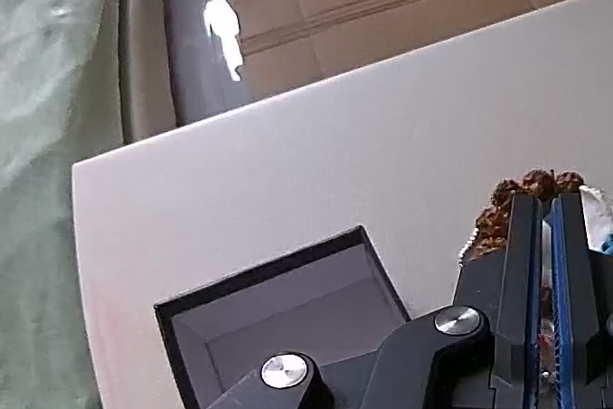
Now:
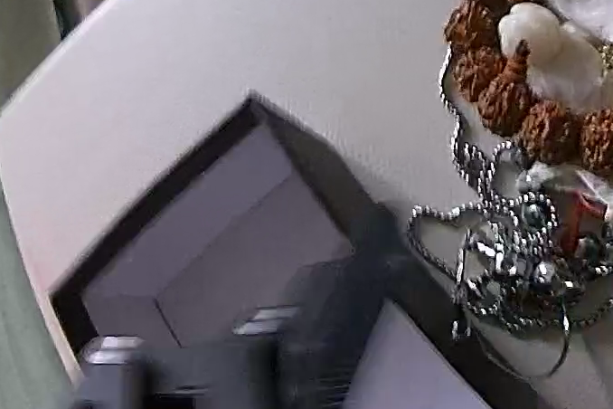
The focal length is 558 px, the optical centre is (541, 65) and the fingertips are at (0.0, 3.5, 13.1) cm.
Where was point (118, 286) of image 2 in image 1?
[191, 322]
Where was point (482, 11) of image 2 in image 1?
[504, 214]
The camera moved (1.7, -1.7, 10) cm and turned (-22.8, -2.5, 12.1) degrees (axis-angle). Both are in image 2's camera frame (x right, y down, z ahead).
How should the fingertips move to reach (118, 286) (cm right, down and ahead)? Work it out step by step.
In image 1: (191, 322)
Lens distortion: too large to triangulate
Depth: about 13.6 cm
Right of the camera: about -14.2 cm
Down from the camera: about 7.4 cm
From the fingertips = (right, down, depth) - fingertips = (-14.2, 7.4, 13.6) - (0.0, 3.5, 13.1) = (-14.2, 3.9, 0.5) cm
Between the fingers? no
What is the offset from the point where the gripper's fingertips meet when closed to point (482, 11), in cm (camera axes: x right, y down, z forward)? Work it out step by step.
In image 1: (504, 214)
Lens distortion: small
With the camera's turn undone = (504, 214) rotated by (22.8, 2.5, -12.1) degrees = (537, -9)
Shift in x = 537 - 482 = 55 px
Pixels from centre = 537 - 541 = -4 px
Depth = (focal length * move right - pixels from centre * move ahead) / shift = (558 * 1.7 - (-4) * 10) / 55 = (948.6 - (-40)) / 55 = 988.6 / 55 = 18.0 cm
Right of the camera = (x - centre x) * depth / focal length = (482 - 541) * 18.0 / 558 = -1.9 cm
Down from the camera = (y - centre y) * depth / focal length = (11 - 65) * 18.0 / 558 = -1.7 cm
From the fingertips = (right, down, depth) - fingertips = (-1.9, -1.7, 18.0) - (0.0, 3.5, 13.1) = (-1.9, -5.2, 4.9) cm
Between the fingers? no
